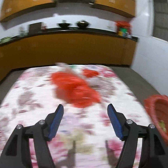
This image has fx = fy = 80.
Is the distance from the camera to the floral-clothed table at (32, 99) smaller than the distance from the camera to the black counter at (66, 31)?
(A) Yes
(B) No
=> (A) Yes
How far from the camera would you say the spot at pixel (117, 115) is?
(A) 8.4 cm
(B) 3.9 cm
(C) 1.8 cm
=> (A) 8.4 cm
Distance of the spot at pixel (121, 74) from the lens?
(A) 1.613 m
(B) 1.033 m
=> (A) 1.613 m
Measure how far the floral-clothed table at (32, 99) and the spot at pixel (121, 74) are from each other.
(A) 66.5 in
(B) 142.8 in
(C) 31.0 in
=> (A) 66.5 in
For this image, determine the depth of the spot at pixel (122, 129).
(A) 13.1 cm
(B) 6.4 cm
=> (B) 6.4 cm
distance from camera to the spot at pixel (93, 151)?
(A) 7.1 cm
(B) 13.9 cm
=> (B) 13.9 cm
